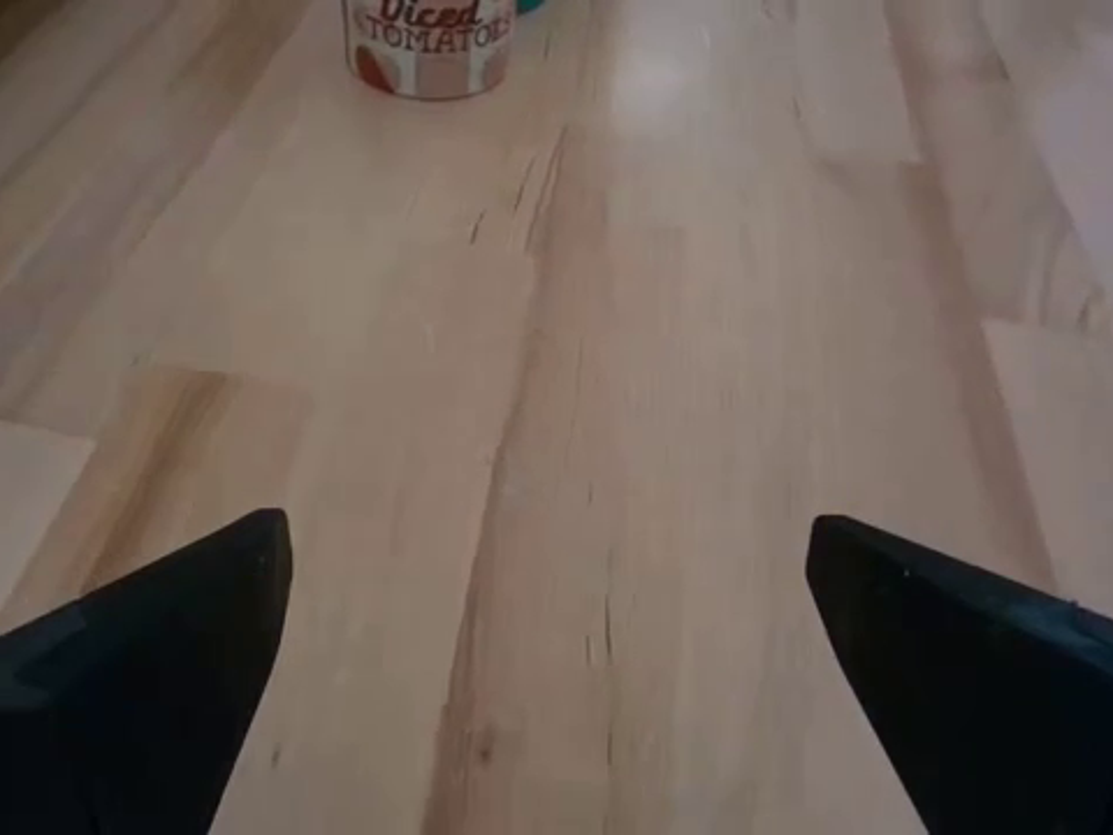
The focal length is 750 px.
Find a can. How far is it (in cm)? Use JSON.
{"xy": [425, 45], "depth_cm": 25.7}
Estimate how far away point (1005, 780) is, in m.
0.074
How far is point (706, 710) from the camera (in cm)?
15.8
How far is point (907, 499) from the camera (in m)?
0.193
